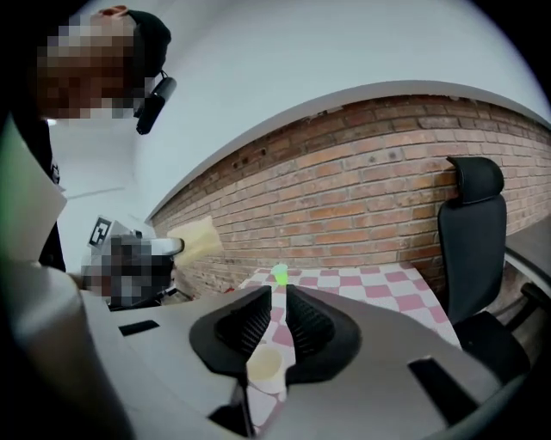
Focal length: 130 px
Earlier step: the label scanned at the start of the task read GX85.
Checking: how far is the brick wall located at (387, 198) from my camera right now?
It's about 42.1 cm away.
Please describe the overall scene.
A gripper with dark fingers reaches towards a table with a checked cover, where a small bright green object sits. Behind it is a wall with brick below and a plain pale surface above, and an office chair stands to the right. People with blurred-out faces are on the left.
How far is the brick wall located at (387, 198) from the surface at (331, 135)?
34.6 cm
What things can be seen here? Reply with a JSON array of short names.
["gripper fingers", "checked tablecloth", "small green object", "brick wall", "office chair", "people"]
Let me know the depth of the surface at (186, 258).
18.1 cm.
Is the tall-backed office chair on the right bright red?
No, it's black.
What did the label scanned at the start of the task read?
The label read GX85.
